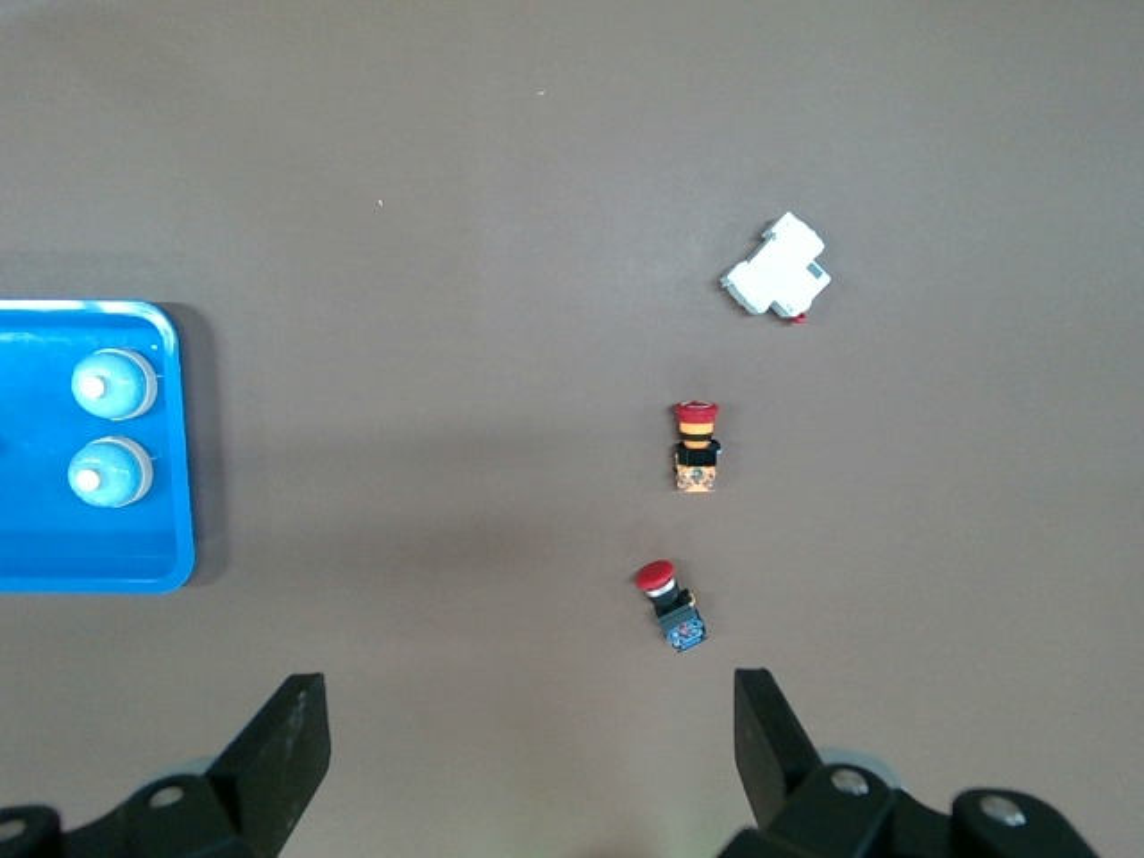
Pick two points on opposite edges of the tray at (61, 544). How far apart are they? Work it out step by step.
True size ≈ 26.4 cm
Edge pixels: (97, 301), (97, 592)
Size in the image = 592 - 301 = 291 px
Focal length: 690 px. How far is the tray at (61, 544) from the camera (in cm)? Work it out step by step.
Depth = focal length · true size / size in the image = 690 · 26.4 / 291 = 62.6 cm
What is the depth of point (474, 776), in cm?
68.4
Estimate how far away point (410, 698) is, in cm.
67.2
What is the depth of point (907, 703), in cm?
66.5
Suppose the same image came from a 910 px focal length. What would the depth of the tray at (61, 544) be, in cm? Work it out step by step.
Depth = focal length · true size / size in the image = 910 · 26.4 / 291 = 82.6 cm
